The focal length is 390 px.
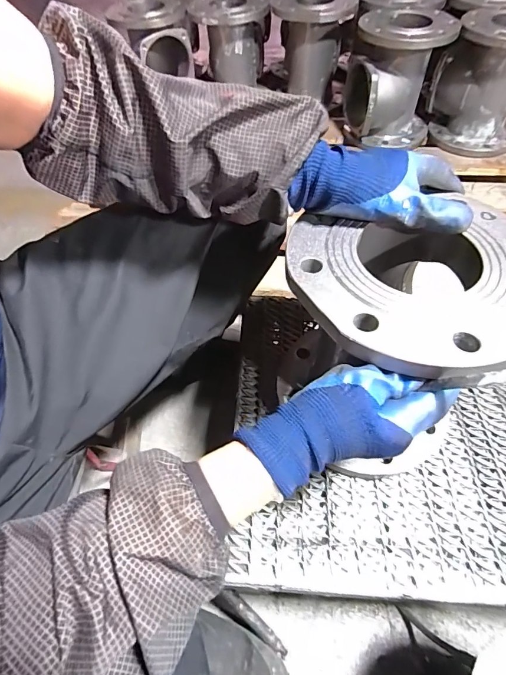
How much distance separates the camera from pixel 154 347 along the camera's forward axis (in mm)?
420

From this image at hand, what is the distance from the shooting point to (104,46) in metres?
0.268

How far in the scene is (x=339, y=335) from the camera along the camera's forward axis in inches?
11.00

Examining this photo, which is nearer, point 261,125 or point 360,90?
point 261,125

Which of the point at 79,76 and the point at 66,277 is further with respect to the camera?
the point at 66,277

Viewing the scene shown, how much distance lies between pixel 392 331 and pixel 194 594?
0.700 ft

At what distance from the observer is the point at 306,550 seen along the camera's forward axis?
418 mm

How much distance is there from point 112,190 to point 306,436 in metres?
0.247

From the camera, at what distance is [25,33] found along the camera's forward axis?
0.761 feet

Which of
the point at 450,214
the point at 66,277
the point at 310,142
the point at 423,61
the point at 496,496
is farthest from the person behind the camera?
the point at 423,61

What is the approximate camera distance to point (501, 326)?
275 millimetres

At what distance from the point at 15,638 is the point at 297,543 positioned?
28.9cm

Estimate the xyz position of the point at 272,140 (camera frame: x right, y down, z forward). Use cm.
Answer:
(1.5, -15.6, 30.2)

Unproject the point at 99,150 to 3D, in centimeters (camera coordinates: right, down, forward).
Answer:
(-11.7, -14.2, 28.9)

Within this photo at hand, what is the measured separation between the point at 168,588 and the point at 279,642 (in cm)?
40.6

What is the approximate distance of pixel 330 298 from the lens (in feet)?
0.973

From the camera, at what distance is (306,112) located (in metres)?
0.306

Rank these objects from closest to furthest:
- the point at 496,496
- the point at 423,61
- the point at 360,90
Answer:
the point at 496,496 → the point at 423,61 → the point at 360,90

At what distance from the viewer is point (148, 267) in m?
0.409

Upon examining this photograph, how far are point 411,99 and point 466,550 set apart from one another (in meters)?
0.961

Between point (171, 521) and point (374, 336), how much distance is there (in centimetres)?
17.7

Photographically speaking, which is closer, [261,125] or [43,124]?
[43,124]

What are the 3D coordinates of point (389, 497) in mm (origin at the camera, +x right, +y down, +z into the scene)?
(156, 182, 448)
